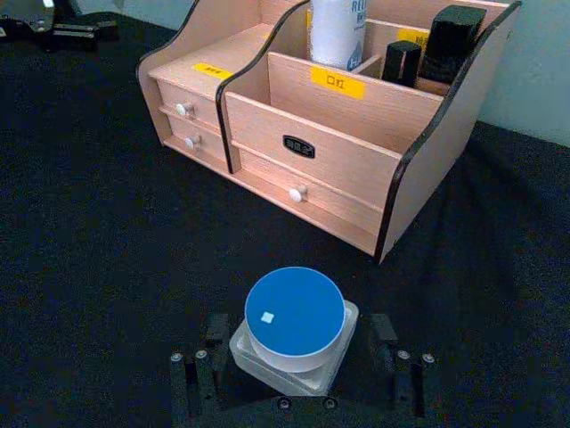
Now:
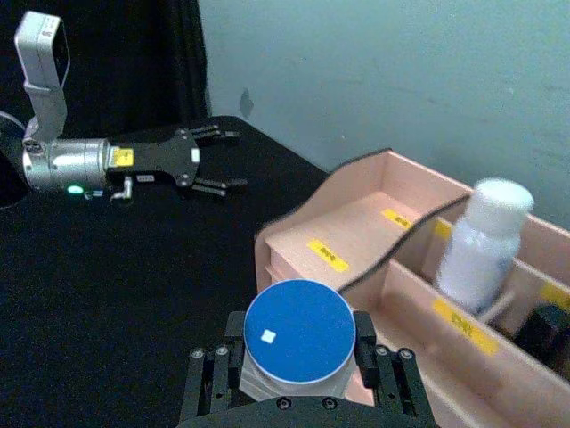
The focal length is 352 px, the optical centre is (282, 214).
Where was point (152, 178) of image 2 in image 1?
[3, 32]
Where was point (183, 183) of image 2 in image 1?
[40, 28]
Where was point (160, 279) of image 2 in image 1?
[56, 155]
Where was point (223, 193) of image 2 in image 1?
[91, 35]
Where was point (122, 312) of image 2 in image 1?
[20, 188]
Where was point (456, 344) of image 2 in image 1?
[337, 105]
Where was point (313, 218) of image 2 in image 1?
[196, 50]
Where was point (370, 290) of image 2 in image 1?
[258, 88]
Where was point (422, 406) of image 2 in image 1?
on the gripper
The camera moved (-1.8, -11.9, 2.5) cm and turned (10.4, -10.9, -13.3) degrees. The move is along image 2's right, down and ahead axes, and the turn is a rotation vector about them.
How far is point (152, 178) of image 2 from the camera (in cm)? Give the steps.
In image 1: (3, 32)
Lens distortion: small
Without the rotation = (3, 32) rotated by (-10.4, 10.9, 13.3) degrees = (147, 80)
Disparity in y = 80 − 178 = -98 px
Pixels from centre = 80 − 214 = -134 px
Depth = (focal length × move down − pixels from centre × move ahead) ÷ disparity = (352 × (-11.9) − (-134) × 2.5) ÷ (-98) = (-4188.8 − (-335)) ÷ (-98) = -3853.8 ÷ (-98) = 39.3 cm
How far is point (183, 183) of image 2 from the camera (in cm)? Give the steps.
In image 1: (40, 28)
Lens distortion: small
Without the rotation = (40, 28) rotated by (-10.4, 10.9, 13.3) degrees = (175, 81)
Disparity in y = 81 − 183 = -102 px
Pixels from centre = 81 − 214 = -133 px
Depth = (focal length × move down − pixels from centre × move ahead) ÷ disparity = (352 × (-11.9) − (-133) × 2.5) ÷ (-102) = (-4188.8 − (-332.5)) ÷ (-102) = -3856.3 ÷ (-102) = 37.8 cm
